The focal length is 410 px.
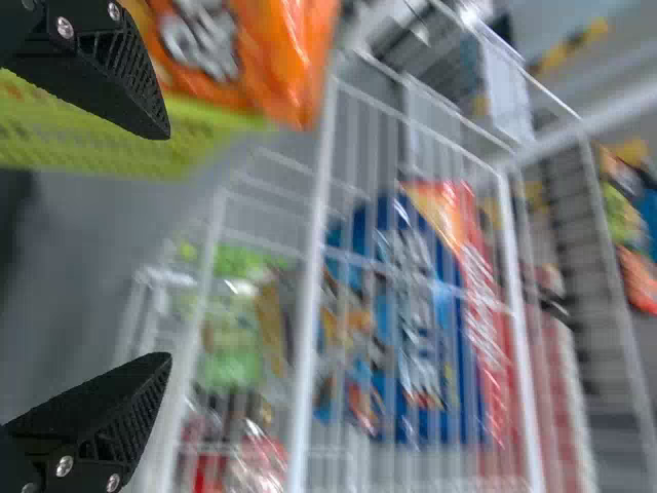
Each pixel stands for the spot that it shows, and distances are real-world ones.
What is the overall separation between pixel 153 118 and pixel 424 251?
0.330 meters

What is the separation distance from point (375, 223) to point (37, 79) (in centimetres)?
35.2

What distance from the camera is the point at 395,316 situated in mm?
411

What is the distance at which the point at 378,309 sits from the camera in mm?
425

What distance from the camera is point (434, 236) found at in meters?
0.432

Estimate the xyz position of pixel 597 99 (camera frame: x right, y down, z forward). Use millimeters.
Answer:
(940, -516, 1421)

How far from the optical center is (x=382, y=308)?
424mm

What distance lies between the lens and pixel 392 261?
432 millimetres

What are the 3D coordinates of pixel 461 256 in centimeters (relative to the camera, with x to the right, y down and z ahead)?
(13.6, 1.3, 42.9)

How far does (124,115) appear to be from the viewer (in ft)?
0.467

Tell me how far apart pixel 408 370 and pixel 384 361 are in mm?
25

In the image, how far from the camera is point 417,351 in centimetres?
40.1

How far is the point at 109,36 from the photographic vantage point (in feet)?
0.399

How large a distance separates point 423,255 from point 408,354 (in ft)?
0.342

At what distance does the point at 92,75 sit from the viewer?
0.118m

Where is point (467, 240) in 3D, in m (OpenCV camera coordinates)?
(0.147, -0.004, 0.443)

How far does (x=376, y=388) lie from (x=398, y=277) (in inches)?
4.48

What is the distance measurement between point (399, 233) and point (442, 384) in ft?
0.526
